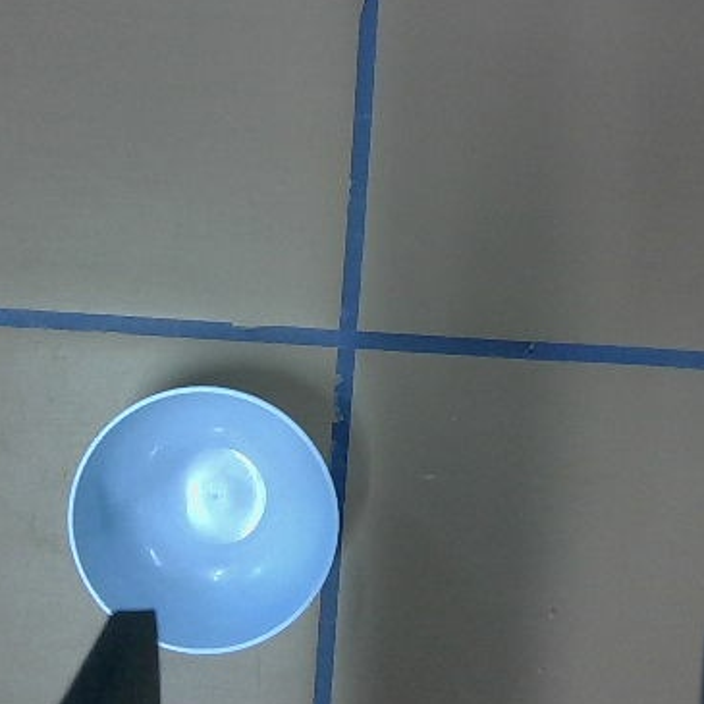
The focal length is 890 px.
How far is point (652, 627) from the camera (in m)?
0.509
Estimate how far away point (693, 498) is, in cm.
50.3
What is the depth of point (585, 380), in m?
0.499
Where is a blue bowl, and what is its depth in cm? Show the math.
Location: (203, 508)
Edge pixels: (90, 448), (319, 588)
Size in pixels = √((319 - 90)² + (588 - 448)²) = 268 px
Physical size ≈ 14.0 cm
Depth = focal length × physical size / size in pixels = 890 × 14.0 / 268 = 46.5 cm
